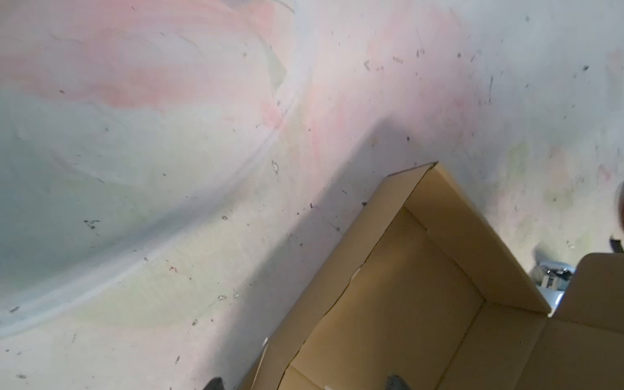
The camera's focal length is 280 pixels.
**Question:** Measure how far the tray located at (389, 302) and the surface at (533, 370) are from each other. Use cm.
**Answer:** 10.5 cm.

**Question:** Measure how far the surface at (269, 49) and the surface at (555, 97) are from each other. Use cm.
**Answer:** 31.5 cm.

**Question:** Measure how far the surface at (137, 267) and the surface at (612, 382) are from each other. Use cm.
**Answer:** 28.7 cm.

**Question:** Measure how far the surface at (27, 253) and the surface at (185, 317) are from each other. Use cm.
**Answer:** 8.7 cm.

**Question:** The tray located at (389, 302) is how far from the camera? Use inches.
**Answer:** 8.5 in.

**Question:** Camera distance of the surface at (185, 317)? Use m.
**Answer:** 0.163 m.

